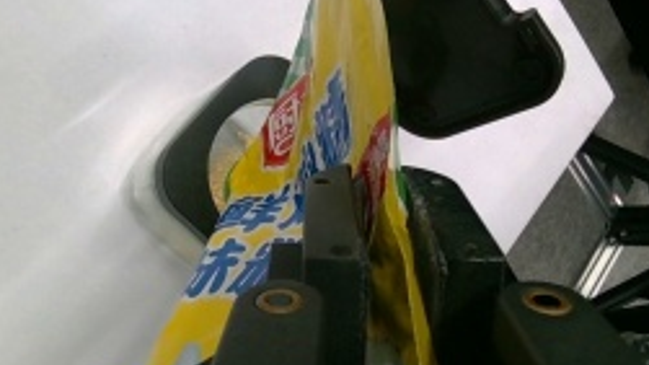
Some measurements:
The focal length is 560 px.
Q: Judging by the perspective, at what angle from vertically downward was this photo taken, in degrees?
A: 29°
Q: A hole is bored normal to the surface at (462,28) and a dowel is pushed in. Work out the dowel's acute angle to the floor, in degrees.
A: 12°
